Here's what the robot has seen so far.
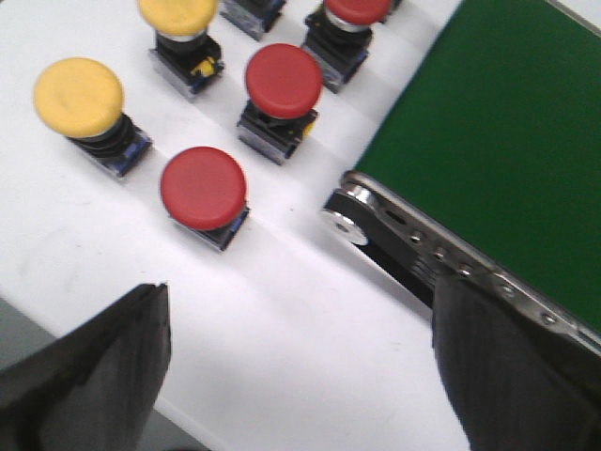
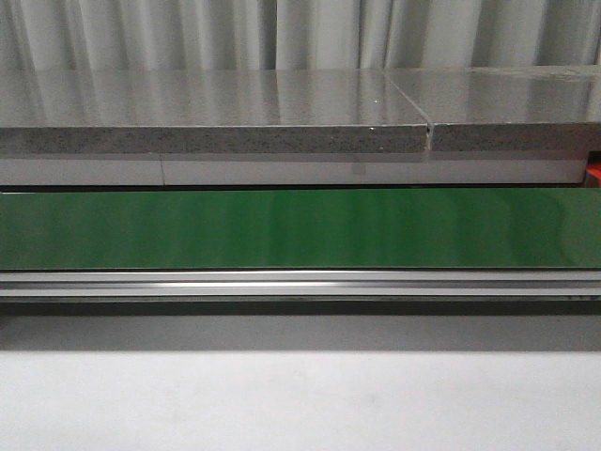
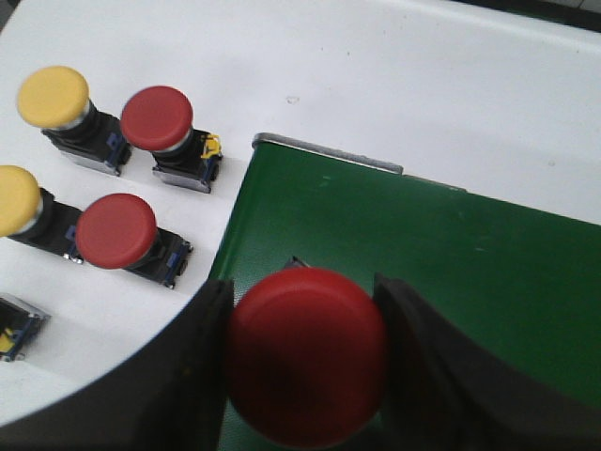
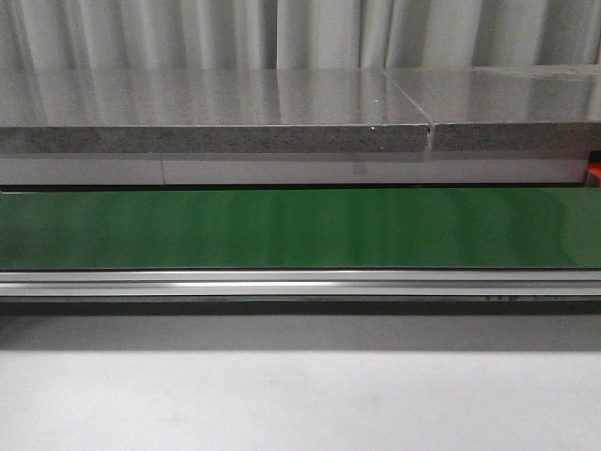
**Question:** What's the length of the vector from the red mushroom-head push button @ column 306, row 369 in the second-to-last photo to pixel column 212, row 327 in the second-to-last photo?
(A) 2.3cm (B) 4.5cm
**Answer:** A

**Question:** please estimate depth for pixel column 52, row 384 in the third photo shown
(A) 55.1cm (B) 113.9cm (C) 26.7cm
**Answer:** C

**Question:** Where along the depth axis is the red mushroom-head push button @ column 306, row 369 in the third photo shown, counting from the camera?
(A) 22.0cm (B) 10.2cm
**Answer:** B

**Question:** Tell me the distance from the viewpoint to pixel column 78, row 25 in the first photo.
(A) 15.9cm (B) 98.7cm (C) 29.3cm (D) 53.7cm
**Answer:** C

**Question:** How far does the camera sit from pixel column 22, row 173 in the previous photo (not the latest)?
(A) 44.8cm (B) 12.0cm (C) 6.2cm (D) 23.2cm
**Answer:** D

